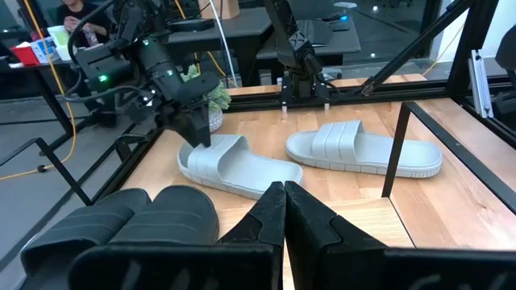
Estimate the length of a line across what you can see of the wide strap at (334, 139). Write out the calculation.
Real size ≈ 6.7 cm
Opposite edges: (314, 138), (354, 141)
Size in pixels = √((354 − 314)² + (141 − 138)²) = 40 px
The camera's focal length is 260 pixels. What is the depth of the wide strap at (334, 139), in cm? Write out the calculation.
Depth = focal length × real size ÷ size in pixels = 260 × 6.7 ÷ 40 = 43.5 cm
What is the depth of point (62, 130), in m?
2.758
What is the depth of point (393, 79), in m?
0.732
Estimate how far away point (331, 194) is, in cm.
42.0
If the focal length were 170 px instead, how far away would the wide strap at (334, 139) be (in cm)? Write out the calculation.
Depth = focal length × real size ÷ size in pixels = 170 × 6.7 ÷ 40 = 28.5 cm
